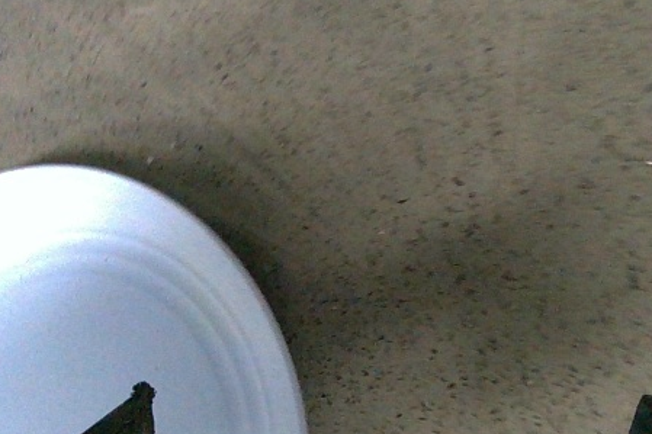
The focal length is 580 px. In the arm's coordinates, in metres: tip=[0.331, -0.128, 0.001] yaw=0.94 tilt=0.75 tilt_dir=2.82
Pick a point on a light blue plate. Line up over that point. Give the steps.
Light blue plate: pixel (50, 363)
Spot straight below the gripper: (439, 403)
Error right in the image ~ -0.150 m
Error up in the image ~ 0.012 m
Image right, in the arm's axes = (cos(yaw), sin(yaw)) = (cos(0.94), sin(0.94)) = (0.590, 0.808)
Image up, in the arm's axes = (-sin(yaw), cos(yaw)) = (-0.808, 0.590)
Move = error right * image right + error up * image up = -0.150 * (0.590, 0.808) + 0.012 * (-0.808, 0.590) = (-0.098, -0.114) m
New position = tip + move = (0.331, -0.128) + (-0.098, -0.114) = (0.233, -0.242) m
Distance to move = sqrt((-0.098)**2 + (-0.114)**2) = 0.150 m
Lined up to begin with (within 0.02 m)? 0.150 >= 0.02, so no
